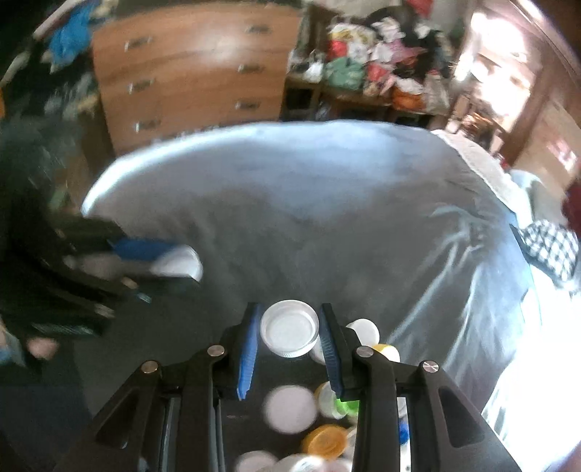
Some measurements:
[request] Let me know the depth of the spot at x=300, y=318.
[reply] Close to 11.2 cm.
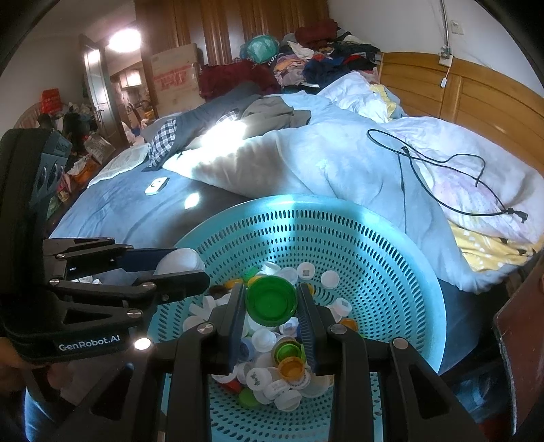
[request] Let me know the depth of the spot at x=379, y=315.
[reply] Close to 26.5 cm.
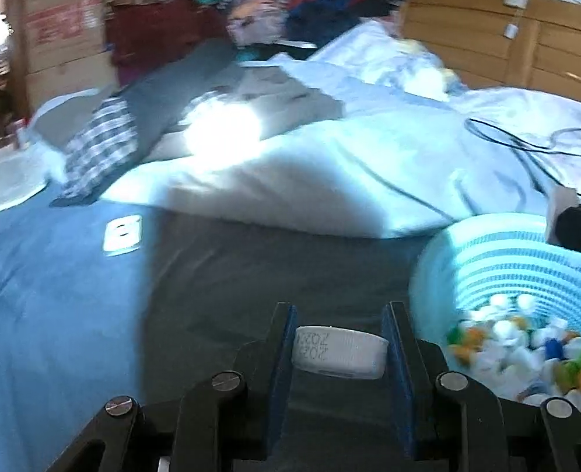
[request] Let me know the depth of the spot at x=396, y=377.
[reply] Close to 8.7 cm.
